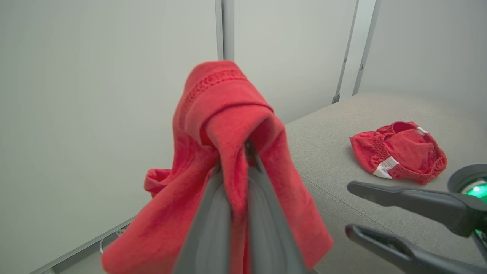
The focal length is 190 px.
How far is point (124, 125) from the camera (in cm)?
53.5
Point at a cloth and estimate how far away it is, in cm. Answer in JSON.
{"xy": [398, 151], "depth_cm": 39.0}
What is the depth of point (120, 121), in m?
0.523
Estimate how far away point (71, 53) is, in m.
0.402
